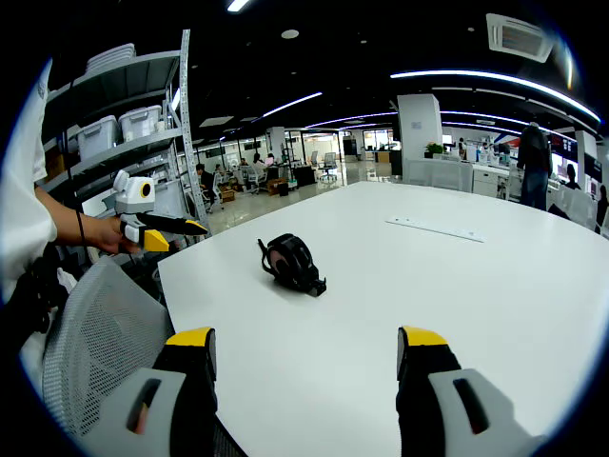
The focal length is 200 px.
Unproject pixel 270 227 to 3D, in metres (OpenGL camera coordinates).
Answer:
(-0.120, 0.026, -0.638)

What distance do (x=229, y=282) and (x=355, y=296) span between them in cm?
24.3

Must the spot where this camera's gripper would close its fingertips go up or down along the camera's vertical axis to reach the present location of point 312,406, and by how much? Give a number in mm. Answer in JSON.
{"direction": "down", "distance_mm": 107}

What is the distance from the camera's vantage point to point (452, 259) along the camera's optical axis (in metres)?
0.330

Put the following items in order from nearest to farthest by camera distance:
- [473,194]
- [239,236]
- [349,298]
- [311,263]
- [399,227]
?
[349,298]
[311,263]
[399,227]
[239,236]
[473,194]

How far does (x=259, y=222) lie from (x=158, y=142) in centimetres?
79.9

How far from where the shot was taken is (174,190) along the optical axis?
1.014m

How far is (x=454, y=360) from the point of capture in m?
0.079

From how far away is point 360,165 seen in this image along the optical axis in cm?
495.7

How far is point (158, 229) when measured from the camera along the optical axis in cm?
30.0

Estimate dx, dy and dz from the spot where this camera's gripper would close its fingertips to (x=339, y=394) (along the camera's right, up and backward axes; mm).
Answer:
(27, -100, -30)

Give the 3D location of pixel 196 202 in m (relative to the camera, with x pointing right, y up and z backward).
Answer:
(-0.610, 0.180, -0.969)

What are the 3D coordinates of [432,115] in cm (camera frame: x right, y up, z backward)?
(307.8, 296.4, -362.1)

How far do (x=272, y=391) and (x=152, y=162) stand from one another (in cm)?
235.3

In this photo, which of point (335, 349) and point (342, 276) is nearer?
point (335, 349)

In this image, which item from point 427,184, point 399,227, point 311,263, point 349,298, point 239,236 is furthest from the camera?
point 427,184

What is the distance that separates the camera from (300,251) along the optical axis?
1.017 ft

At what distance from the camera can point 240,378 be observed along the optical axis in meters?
0.180

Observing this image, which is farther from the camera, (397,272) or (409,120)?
(409,120)

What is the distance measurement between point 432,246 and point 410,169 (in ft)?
2.798

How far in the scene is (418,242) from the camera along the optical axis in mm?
416

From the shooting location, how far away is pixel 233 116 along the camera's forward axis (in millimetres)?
4405

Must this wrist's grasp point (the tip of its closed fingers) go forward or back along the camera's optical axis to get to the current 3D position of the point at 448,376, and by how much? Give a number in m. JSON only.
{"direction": "back", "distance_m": 0.059}

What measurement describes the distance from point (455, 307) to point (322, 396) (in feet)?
0.719

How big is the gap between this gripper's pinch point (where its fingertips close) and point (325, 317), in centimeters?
15.0

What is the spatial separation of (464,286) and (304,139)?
18.094 feet

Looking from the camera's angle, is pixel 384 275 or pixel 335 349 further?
pixel 384 275
